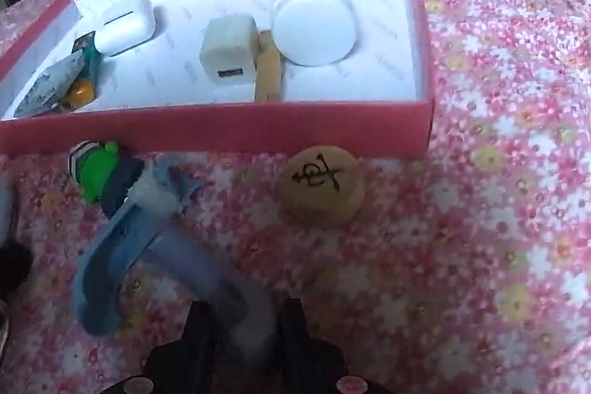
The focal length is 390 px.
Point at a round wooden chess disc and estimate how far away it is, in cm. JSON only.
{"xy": [320, 186], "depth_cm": 13.7}
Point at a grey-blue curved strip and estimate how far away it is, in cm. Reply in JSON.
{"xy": [212, 275], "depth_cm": 13.6}
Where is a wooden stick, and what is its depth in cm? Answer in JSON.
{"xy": [267, 75], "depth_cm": 17.4}
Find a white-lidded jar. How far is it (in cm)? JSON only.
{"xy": [314, 18], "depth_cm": 16.1}
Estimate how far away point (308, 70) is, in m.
0.185
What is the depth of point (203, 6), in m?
0.250
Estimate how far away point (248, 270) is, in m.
0.138
